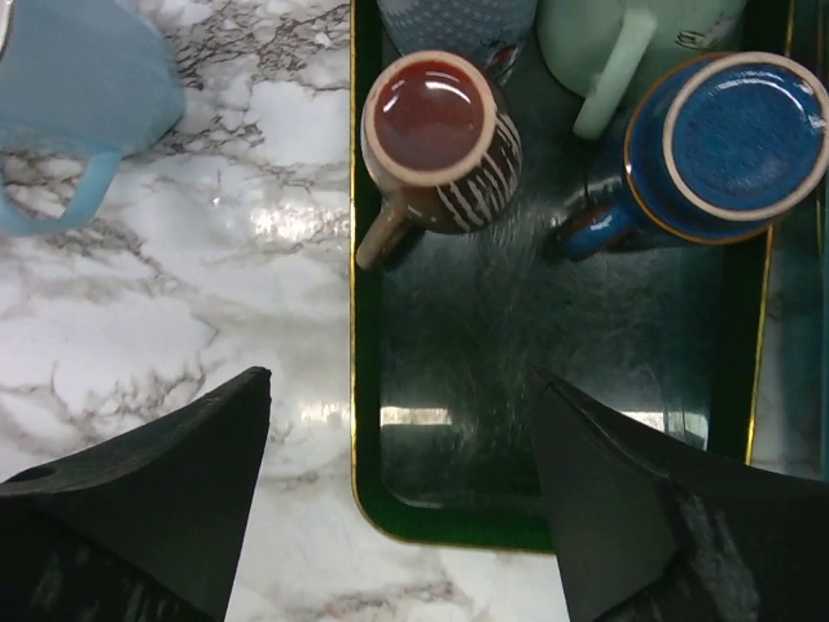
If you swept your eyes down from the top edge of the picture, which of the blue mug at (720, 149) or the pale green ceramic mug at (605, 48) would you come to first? The pale green ceramic mug.
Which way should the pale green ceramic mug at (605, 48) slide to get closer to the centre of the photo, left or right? Left.
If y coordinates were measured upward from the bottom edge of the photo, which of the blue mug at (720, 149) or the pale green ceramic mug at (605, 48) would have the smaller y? The blue mug.
